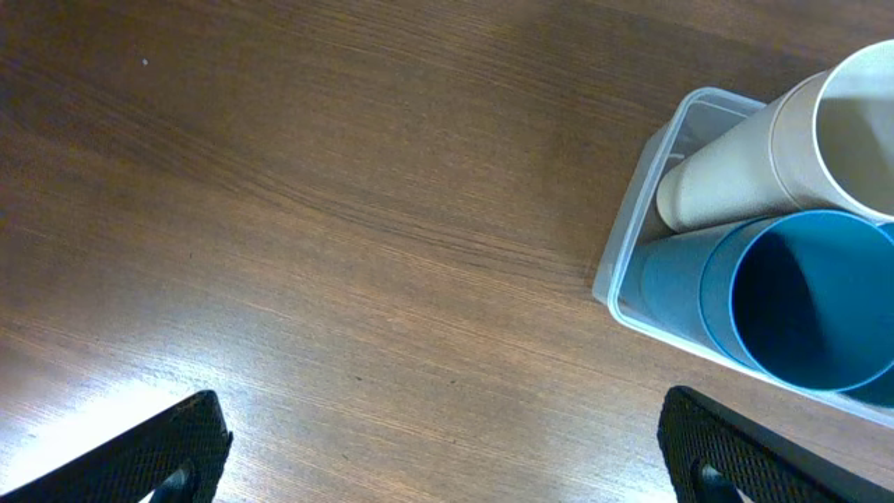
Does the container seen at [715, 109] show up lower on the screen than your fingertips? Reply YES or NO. NO
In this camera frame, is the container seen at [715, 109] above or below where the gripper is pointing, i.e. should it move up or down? up
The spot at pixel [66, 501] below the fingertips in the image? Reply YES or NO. YES
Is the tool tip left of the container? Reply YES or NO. YES
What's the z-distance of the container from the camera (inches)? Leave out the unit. 12.9
